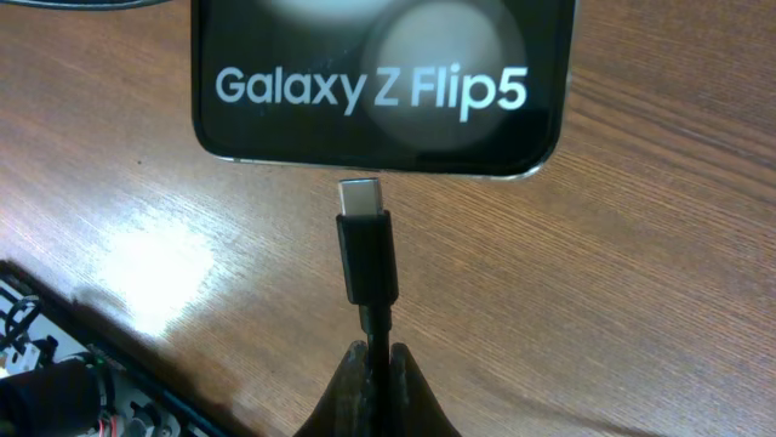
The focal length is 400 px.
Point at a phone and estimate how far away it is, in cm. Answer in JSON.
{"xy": [405, 85], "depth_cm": 6.7}
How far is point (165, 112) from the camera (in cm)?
36.3
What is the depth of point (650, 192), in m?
0.25
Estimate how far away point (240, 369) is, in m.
0.33
